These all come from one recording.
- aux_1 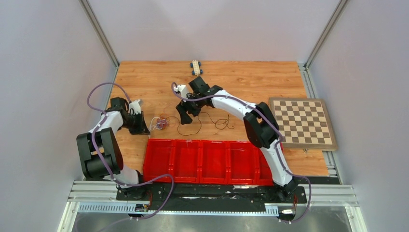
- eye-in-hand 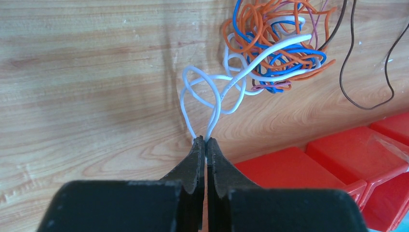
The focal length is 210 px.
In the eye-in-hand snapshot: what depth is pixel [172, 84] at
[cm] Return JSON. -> {"result_cm": 15.3}
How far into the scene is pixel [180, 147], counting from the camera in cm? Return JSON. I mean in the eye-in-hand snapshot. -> {"result_cm": 18.1}
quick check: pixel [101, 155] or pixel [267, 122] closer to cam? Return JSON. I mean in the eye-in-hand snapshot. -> {"result": "pixel [101, 155]"}
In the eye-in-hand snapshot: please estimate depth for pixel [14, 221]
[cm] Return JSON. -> {"result_cm": 15.1}
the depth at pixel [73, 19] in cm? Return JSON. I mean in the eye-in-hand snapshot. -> {"result_cm": 11.4}
